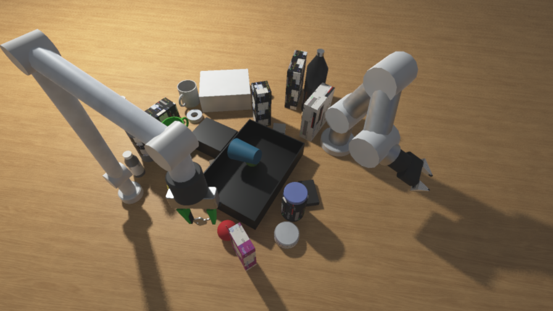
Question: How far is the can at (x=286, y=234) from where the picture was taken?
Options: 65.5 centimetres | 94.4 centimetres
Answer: 94.4 centimetres

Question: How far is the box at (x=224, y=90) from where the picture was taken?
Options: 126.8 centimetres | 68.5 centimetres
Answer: 126.8 centimetres

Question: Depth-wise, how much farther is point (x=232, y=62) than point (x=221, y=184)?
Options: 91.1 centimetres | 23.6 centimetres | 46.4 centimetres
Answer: 46.4 centimetres

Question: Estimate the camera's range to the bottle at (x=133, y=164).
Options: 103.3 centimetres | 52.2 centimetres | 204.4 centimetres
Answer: 103.3 centimetres

